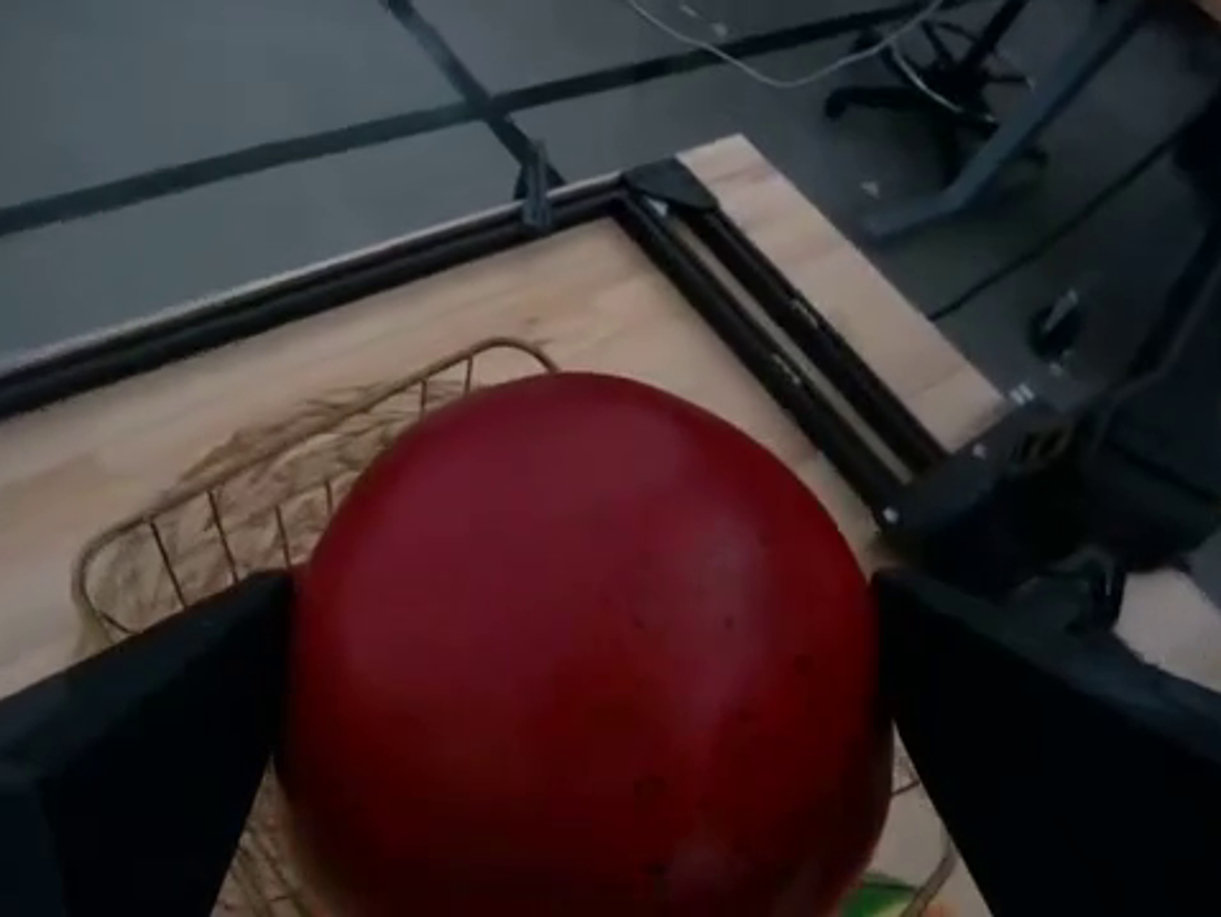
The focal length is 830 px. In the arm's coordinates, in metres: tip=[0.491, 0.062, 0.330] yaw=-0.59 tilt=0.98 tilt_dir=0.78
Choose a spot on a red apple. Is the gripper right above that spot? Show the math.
Red apple: at (573, 650)
Where the gripper would land: (592, 611)
Gap right in the picture ≈ -0.012 m
Gap up in the picture ≈ -0.016 m
Picture right, in the arm's axes = (cos(yaw), sin(yaw)) = (cos(-0.59), sin(-0.59)) = (0.831, -0.556)
Picture up, in the arm's axes = (-sin(yaw), cos(yaw)) = (0.556, 0.831)
Move = gap right × picture right + gap up × picture up = -0.012 × (0.831, -0.556) + (-0.016) × (0.556, 0.831) = (-0.019, -0.007) m
Goal = tip + move = (0.491, 0.062) + (-0.019, -0.007) = (0.472, 0.055) m
Length of the move = √((-0.019)² + (-0.007)²) = 0.02025 m
Lined up (within 0.02 m)? 0.02025 ≥ 0.02, so no
